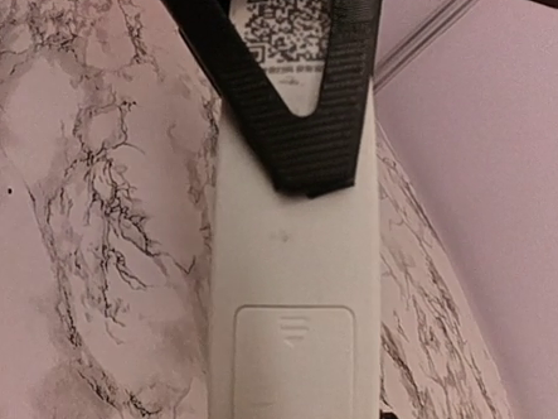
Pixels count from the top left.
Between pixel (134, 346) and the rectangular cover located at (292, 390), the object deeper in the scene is pixel (134, 346).
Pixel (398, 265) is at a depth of 49 cm.
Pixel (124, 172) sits 29 cm from the camera.
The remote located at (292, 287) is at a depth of 9 cm.
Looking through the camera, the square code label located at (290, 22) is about 10 cm away.
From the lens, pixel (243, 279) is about 9 cm away.
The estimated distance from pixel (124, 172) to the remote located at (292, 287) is 24 cm.
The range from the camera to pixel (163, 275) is 27 cm.
